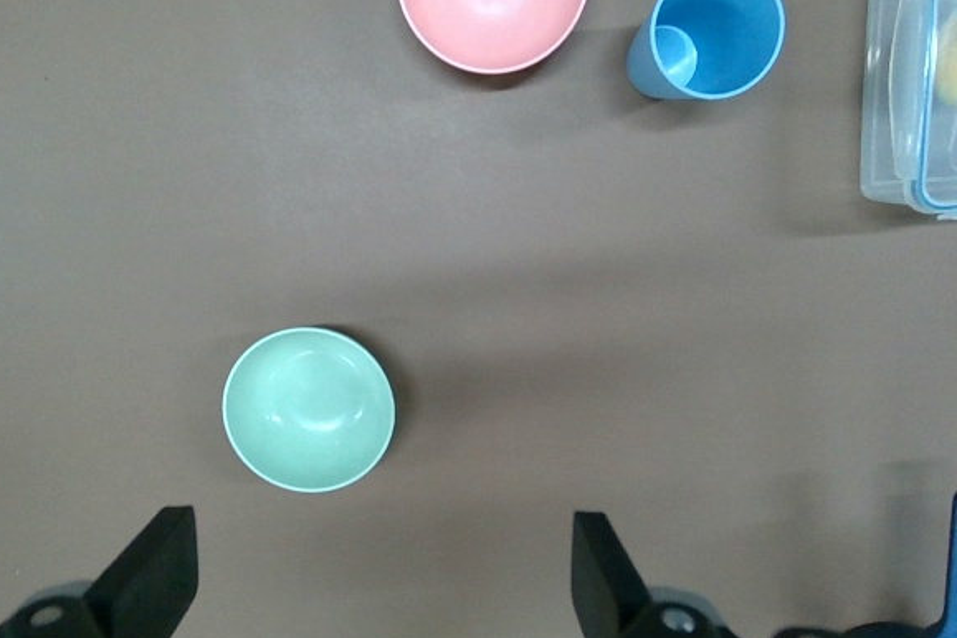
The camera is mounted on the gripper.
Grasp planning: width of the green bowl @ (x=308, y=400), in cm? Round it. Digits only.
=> 14
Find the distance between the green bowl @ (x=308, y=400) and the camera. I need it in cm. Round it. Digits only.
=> 55
